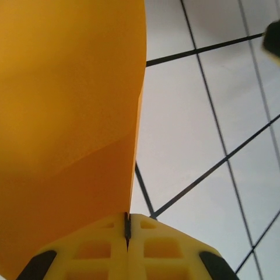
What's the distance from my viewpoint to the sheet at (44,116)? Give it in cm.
about 12.0 centimetres
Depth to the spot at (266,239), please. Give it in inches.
about 10.1 inches
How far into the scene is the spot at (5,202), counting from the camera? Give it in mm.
about 105 millimetres
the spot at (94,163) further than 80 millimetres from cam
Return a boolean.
true
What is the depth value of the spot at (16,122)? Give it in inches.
about 4.4 inches
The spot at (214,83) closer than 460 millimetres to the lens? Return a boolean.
true
